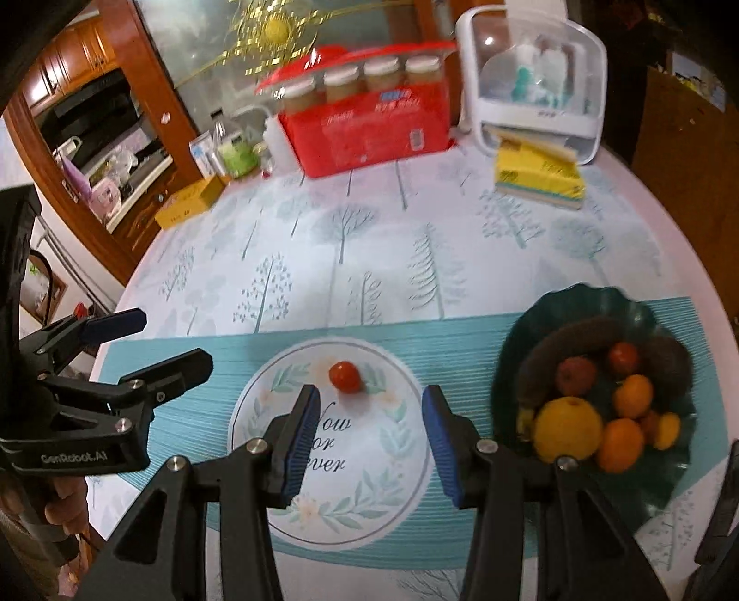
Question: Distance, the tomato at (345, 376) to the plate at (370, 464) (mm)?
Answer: Somewhere around 77 millimeters.

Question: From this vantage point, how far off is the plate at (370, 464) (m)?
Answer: 0.21 meters.

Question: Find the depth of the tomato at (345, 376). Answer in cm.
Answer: The tomato at (345, 376) sits about 23 centimeters away.

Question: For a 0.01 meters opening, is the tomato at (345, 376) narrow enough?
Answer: No

